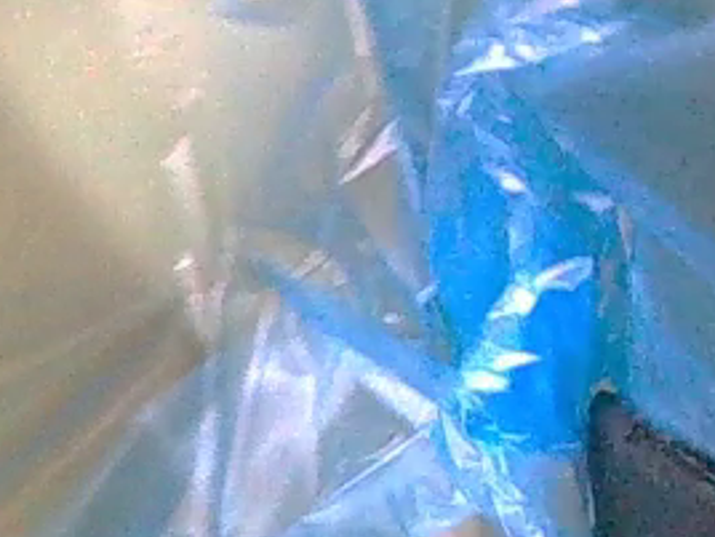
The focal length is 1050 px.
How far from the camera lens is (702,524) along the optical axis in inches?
4.29

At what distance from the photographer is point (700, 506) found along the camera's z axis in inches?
4.33

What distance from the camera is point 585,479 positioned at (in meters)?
0.144

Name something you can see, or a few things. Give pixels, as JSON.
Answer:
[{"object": "blue film", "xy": [473, 132]}]

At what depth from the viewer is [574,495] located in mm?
141
